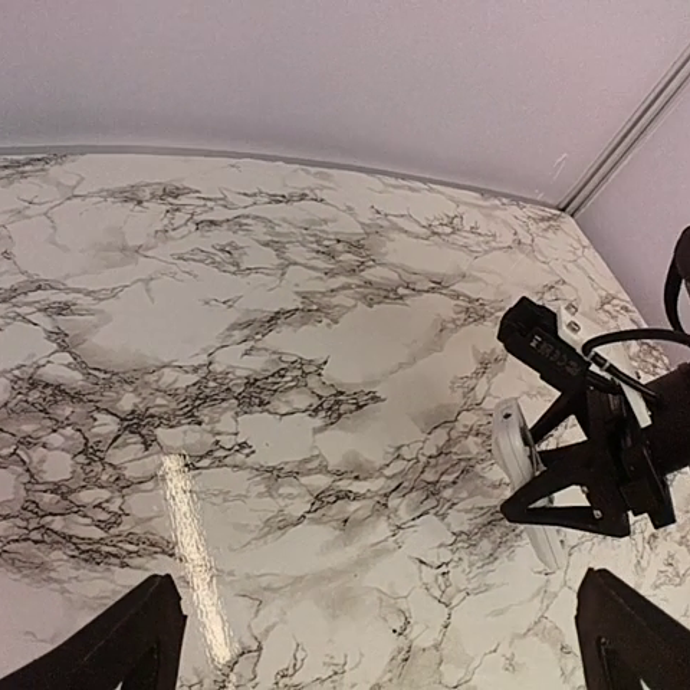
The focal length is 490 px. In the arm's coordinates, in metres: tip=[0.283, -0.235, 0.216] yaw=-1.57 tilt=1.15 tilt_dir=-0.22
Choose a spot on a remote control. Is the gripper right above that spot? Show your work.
Remote control: pixel (513, 446)
Spot straight below the gripper: (226, 650)
Offset right in the picture ≈ 0.145 m
Offset up in the picture ≈ 0.122 m
Picture right, in the arm's axes = (cos(yaw), sin(yaw)) = (cos(-1.57), sin(-1.57)) = (0.001, -1.000)
Picture up, in the arm's axes = (-sin(yaw), cos(yaw)) = (1.000, 0.001)
Move = offset right × picture right + offset up × picture up = 0.145 × (0.001, -1.000) + 0.122 × (1.000, 0.001) = (0.122, -0.145) m
New position = tip + move = (0.283, -0.235) + (0.122, -0.145) = (0.405, -0.380) m
Length of the move = √(0.122² + (-0.145)²) = 0.189 m
Lined up (within 0.02 m)? 0.189 ≥ 0.02, so no
